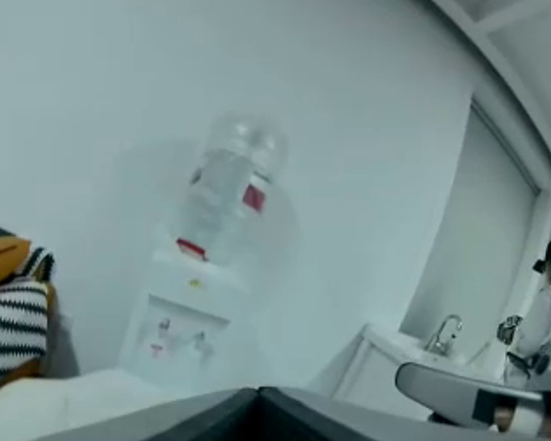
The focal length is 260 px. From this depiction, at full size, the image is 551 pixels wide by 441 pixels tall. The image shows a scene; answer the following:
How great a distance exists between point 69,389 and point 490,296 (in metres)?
2.72

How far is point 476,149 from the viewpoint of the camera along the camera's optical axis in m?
1.72

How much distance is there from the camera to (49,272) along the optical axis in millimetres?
794

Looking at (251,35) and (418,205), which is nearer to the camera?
(251,35)

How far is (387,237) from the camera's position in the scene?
125.2 cm

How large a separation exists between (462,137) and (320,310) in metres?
1.35

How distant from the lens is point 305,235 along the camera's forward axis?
1.11m

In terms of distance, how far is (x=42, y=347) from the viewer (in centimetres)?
60.3

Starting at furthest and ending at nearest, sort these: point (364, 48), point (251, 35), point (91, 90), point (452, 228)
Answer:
point (452, 228)
point (364, 48)
point (251, 35)
point (91, 90)

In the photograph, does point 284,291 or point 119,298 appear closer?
point 119,298

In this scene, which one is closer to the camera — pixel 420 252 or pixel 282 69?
pixel 282 69

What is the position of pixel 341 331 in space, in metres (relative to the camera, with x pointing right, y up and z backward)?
(0.326, -0.526, -1.177)

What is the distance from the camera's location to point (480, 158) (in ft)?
5.69

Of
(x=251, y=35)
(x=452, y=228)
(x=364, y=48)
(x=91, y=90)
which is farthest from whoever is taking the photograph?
(x=452, y=228)

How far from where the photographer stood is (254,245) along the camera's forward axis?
3.415 ft

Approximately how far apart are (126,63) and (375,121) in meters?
1.10

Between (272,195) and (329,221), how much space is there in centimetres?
28.3

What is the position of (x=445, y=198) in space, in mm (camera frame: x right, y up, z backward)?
(962, 147, -1388)

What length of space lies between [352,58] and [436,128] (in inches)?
23.90

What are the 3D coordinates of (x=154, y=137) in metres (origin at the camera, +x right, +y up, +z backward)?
(-0.446, 0.323, -0.933)

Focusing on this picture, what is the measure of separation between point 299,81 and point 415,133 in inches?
26.27

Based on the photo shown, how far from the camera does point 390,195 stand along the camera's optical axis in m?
1.26

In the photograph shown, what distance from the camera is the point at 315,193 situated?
1127 millimetres
